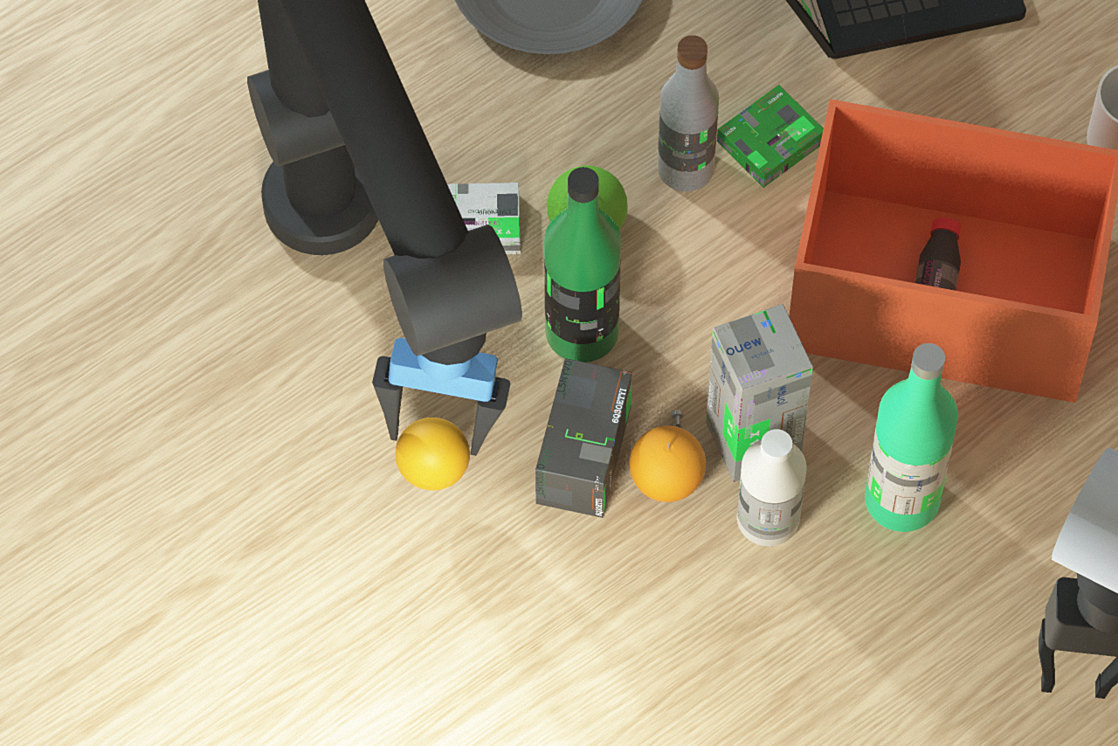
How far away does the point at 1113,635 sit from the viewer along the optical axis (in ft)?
9.997

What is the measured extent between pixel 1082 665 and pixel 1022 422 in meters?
0.271

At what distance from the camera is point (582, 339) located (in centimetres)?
367.4

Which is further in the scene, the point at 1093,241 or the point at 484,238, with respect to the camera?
the point at 1093,241

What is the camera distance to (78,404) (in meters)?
3.697

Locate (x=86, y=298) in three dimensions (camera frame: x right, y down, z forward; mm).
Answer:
(-488, -77, 3755)

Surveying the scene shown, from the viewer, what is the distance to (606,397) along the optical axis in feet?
11.851

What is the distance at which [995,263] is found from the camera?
3769 millimetres

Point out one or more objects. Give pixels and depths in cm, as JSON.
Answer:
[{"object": "bottle", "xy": [582, 274], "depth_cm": 355.6}]

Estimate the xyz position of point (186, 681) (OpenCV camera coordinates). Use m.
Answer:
(-0.365, 0.302, 3.556)

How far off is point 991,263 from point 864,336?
7.47 inches

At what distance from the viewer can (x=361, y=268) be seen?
3.771m

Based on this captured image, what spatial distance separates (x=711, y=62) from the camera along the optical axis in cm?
388.7

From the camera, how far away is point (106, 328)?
3739 mm

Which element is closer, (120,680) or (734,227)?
(120,680)

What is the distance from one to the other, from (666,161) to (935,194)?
11.04 inches

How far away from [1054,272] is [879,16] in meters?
0.353

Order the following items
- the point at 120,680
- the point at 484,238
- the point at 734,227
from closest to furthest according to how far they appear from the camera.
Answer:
the point at 484,238 < the point at 120,680 < the point at 734,227
